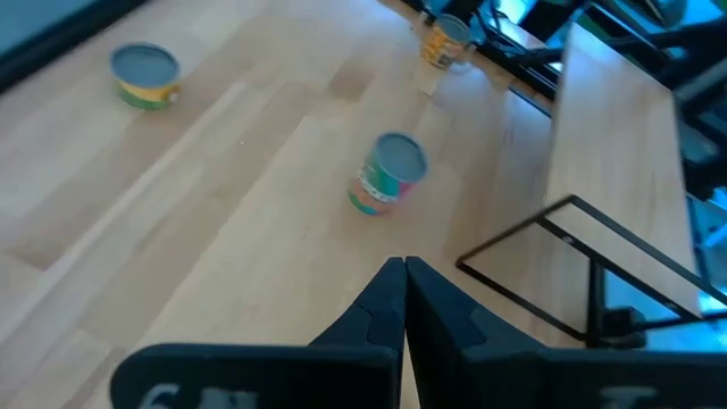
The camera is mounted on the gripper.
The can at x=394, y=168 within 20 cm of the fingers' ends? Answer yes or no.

No

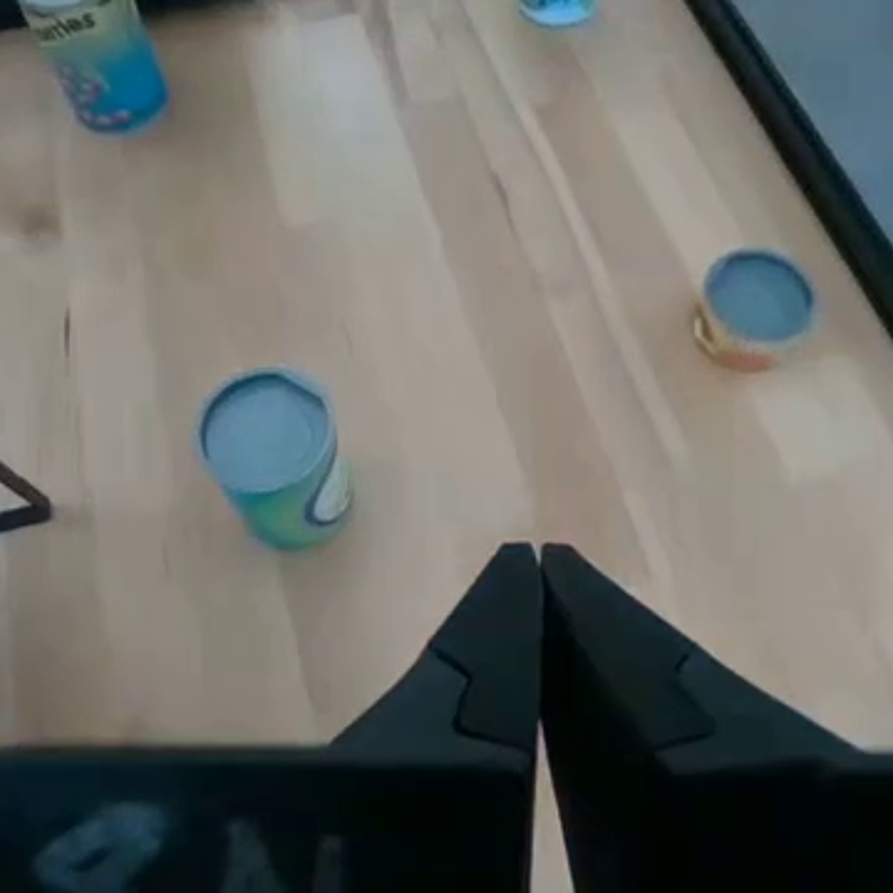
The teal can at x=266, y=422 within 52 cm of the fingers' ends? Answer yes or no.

Yes

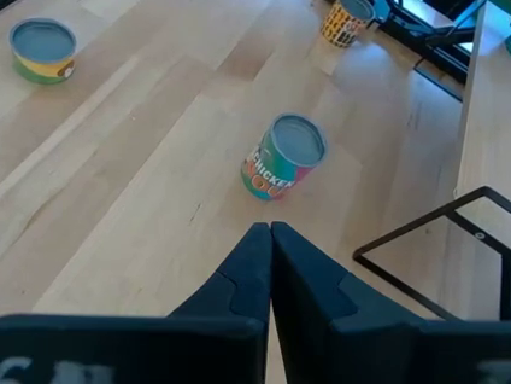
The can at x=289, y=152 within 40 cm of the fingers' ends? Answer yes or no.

Yes

